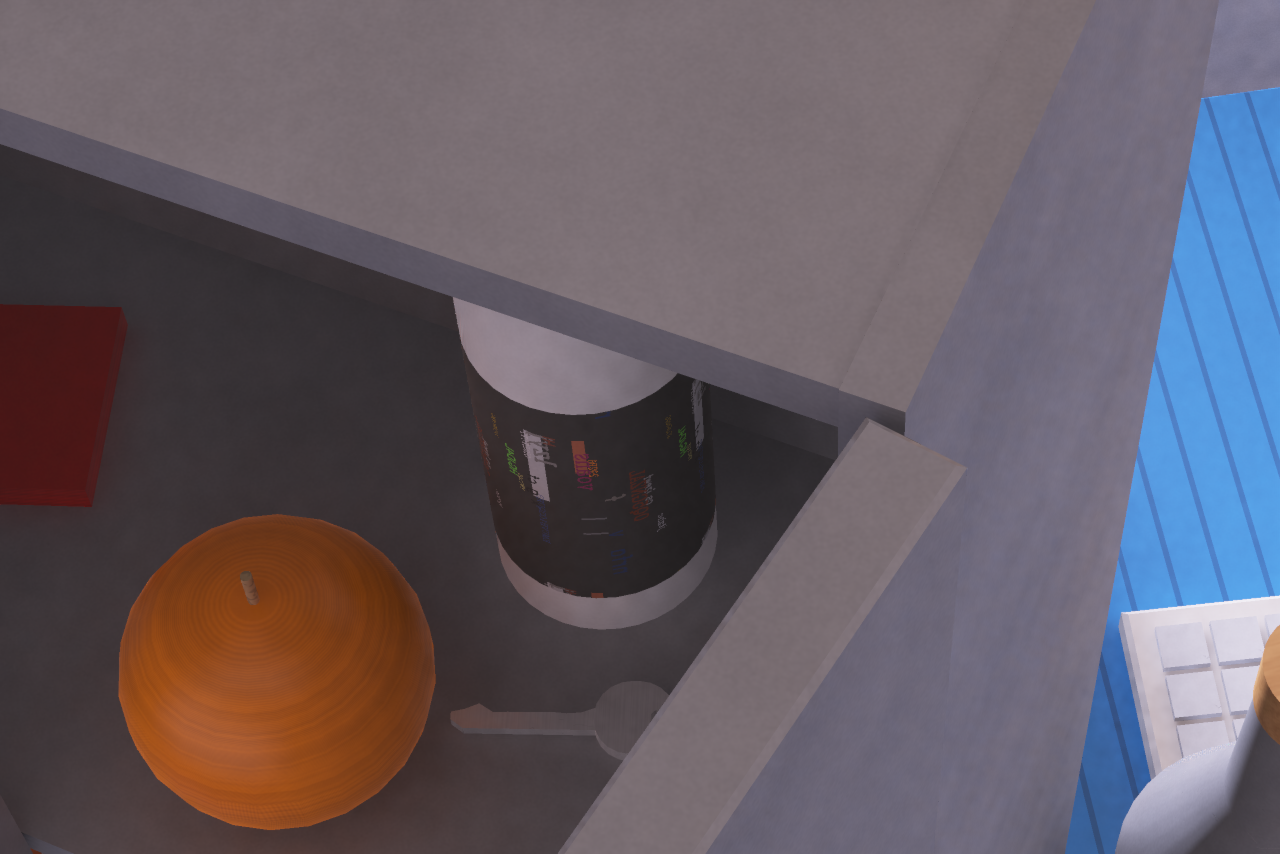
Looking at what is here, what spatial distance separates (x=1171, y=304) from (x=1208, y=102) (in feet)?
0.326

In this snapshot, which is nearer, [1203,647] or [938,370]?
[938,370]

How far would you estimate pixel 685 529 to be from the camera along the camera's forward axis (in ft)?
2.098

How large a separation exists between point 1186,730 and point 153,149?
2.117 ft

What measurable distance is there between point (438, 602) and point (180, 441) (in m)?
0.080

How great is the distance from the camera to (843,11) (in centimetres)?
37.8

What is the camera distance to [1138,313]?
1.776ft

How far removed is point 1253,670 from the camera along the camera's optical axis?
0.962 m

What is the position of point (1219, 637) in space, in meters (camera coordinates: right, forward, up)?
(0.198, 0.969, -0.072)

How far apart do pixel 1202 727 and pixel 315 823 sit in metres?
0.424

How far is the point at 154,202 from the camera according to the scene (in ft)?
2.364

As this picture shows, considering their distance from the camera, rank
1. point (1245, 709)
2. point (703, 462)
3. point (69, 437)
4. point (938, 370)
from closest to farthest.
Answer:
point (938, 370) < point (703, 462) < point (69, 437) < point (1245, 709)

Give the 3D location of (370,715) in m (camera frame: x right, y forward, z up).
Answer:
(-0.057, 0.599, -0.061)

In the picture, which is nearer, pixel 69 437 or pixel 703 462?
pixel 703 462

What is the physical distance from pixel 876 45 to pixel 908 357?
0.165ft

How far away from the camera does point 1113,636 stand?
3.251 ft

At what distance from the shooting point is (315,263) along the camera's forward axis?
711 millimetres

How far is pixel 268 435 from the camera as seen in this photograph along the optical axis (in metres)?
0.695

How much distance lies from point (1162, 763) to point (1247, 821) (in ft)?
0.854

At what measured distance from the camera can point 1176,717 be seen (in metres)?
0.954

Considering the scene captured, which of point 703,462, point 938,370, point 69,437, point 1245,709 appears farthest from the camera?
point 1245,709

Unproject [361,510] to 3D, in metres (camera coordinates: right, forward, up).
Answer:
(-0.067, 0.682, -0.020)

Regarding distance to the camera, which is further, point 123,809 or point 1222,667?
point 1222,667
